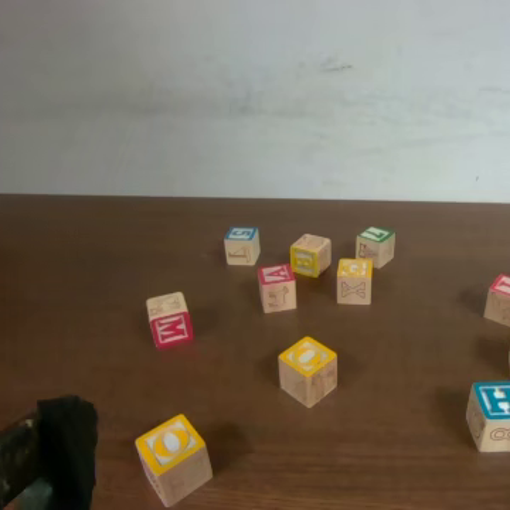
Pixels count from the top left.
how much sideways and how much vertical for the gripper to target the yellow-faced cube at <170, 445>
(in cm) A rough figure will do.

Jog 8cm to the left and 14cm down.

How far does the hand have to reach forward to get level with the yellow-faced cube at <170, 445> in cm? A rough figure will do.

11cm or so.

